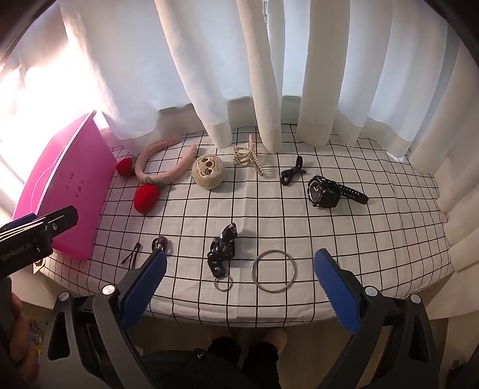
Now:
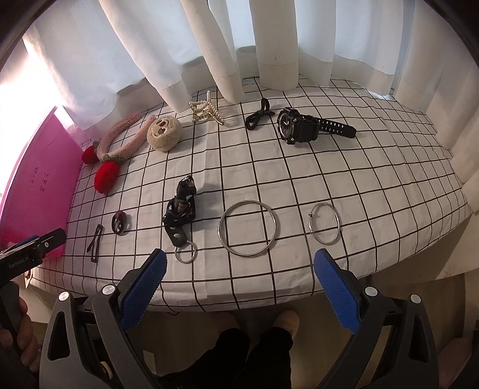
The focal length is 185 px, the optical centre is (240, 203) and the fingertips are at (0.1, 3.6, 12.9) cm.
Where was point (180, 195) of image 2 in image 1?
[225, 239]
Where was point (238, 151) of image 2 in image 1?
[272, 204]
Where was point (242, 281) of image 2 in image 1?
[264, 309]
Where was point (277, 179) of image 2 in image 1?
[300, 235]
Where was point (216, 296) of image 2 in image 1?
[243, 318]
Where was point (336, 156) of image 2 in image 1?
[348, 220]
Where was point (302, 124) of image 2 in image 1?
[328, 196]
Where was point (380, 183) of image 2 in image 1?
[377, 246]
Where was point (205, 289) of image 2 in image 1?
[236, 312]
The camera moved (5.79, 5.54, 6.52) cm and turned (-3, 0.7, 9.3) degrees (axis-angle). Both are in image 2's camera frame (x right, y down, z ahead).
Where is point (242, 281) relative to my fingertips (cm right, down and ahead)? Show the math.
In image 1: (264, 309)
Lens distortion: too large to triangulate
Estimated depth: about 19.9 cm
Right of the camera: about 0.2 cm
Down from the camera: about 8.9 cm
Offset = (right, down, depth) - fingertips = (0.2, 8.9, 19.9) - (0.1, 3.6, 12.9) = (0.1, 5.3, 7.0) cm
Between the fingers? no
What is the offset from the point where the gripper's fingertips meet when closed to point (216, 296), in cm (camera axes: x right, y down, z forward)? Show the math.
In image 1: (243, 318)
Lens distortion: too large to triangulate
Estimated depth: about 19.7 cm
Right of the camera: about -2.8 cm
Down from the camera: about 11.0 cm
Offset = (right, down, depth) - fingertips = (-2.8, 11.0, 19.7) - (0.1, 3.6, 12.9) = (-2.9, 7.4, 6.8) cm
Between the fingers? no
